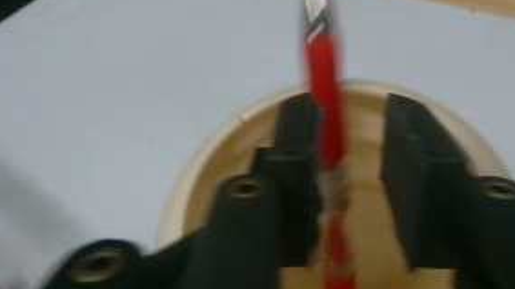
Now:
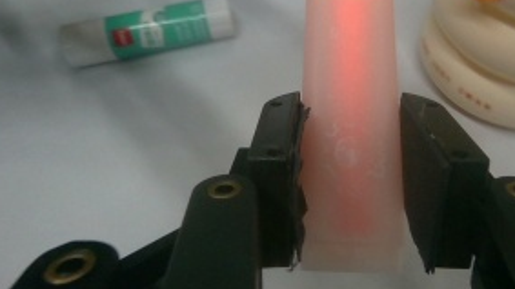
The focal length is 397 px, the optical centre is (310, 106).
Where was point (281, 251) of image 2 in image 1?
on the gripper
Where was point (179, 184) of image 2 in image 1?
out of view
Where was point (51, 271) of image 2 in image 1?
on the gripper
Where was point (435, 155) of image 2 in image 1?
on the gripper
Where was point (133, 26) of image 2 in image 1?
out of view
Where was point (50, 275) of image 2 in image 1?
on the gripper
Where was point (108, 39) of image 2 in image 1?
out of view
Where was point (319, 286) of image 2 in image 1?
out of view
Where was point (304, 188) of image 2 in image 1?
moved
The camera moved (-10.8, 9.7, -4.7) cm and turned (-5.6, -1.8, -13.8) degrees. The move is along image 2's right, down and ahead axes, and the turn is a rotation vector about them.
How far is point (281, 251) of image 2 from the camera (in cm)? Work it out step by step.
Same point in image 1: it moves with the camera, so can't triangulate
Depth ≈ 7.8 cm
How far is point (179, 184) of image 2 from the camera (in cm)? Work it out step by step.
Same point in image 1: out of view, so can't triangulate
Depth ≈ 19.1 cm
